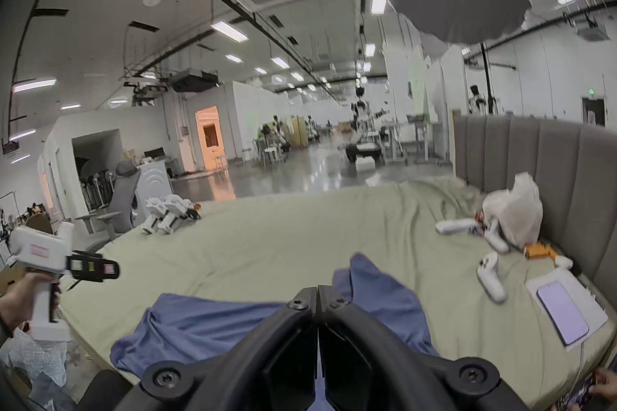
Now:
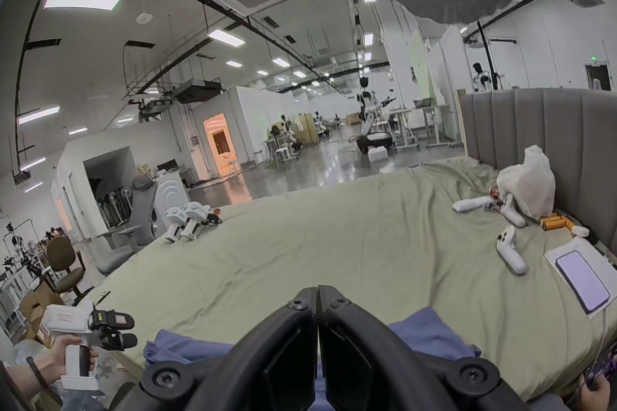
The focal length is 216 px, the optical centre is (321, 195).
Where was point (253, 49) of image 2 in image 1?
[255, 46]
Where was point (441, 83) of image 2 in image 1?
[437, 101]
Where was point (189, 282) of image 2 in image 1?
[162, 277]
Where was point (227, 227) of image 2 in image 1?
[206, 224]
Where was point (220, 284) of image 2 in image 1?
[193, 283]
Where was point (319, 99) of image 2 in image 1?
[313, 103]
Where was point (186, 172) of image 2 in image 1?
[172, 162]
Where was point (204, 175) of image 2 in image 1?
[190, 167]
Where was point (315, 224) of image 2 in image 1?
[295, 231]
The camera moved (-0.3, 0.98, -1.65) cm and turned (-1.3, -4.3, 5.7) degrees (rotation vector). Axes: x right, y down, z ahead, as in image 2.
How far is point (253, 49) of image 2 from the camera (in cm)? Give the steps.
Match in image 1: (255, 46)
Lens distortion: too large to triangulate
Estimated depth ≈ 633.5 cm
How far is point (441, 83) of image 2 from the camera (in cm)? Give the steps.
Match in image 1: (437, 101)
Lens distortion: too large to triangulate
Estimated depth ≈ 306.9 cm
